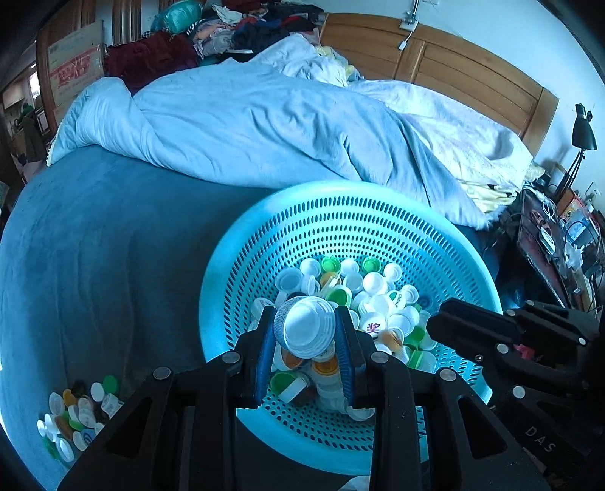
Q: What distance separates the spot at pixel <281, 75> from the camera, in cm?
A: 80.0cm from the camera.
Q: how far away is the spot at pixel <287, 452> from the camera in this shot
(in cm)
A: The camera is 12.7cm from the spot at pixel <287, 452>.
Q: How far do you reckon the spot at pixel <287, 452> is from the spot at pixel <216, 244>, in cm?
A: Roughly 32.4cm.
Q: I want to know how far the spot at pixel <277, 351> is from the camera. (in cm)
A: Roughly 21.7cm from the viewpoint.
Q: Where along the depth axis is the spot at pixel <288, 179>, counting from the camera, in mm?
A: Roughly 466mm from the viewpoint.
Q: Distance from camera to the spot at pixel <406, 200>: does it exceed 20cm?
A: Yes.
